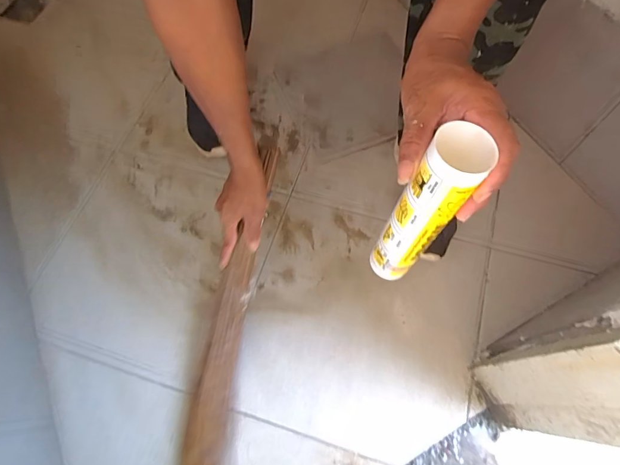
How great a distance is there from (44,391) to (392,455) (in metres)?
0.598

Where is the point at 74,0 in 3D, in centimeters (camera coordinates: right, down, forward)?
(-72.2, -71.0, 116.3)

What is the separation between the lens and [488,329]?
66.5 cm

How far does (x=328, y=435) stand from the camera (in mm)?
608

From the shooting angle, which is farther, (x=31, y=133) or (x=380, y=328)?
(x=31, y=133)

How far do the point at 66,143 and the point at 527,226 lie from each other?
1079 millimetres

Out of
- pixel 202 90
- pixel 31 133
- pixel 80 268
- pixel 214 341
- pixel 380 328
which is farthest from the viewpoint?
pixel 31 133

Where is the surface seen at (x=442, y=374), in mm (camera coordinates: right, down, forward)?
(232, 248, 638)

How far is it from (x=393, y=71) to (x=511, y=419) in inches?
30.19

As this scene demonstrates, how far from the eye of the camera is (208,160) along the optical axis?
84.1 cm

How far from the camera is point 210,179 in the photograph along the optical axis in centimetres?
82.6

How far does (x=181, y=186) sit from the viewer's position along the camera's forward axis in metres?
0.832

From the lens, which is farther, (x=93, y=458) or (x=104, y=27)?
(x=104, y=27)

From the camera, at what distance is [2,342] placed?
63.1 cm

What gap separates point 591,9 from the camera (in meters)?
0.607

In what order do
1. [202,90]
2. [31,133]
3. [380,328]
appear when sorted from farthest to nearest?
[31,133] → [380,328] → [202,90]

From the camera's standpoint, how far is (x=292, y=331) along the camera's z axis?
68.2 centimetres

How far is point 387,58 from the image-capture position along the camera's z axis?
0.915 meters

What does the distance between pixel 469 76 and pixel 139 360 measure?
0.703 metres

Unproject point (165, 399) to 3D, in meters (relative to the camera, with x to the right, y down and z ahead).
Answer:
(-0.264, 0.305, 0.683)

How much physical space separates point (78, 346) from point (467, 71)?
752mm

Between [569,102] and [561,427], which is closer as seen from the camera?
[561,427]

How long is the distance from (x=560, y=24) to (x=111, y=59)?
104.7cm
